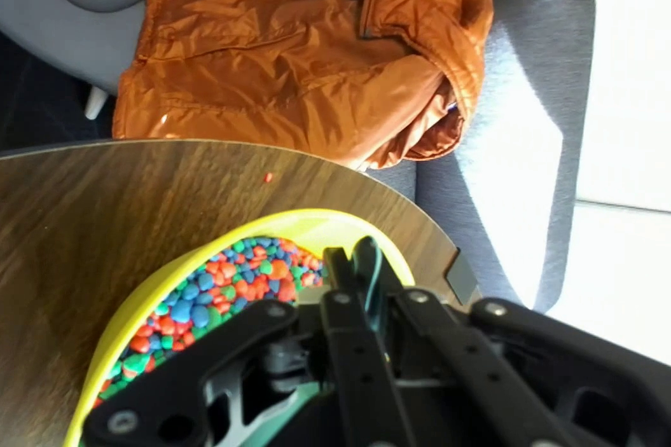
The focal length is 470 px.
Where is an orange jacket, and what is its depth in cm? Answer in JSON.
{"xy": [294, 84], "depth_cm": 68.3}
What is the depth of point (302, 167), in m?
0.247
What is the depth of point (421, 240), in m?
0.329
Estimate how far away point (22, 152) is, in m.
0.166
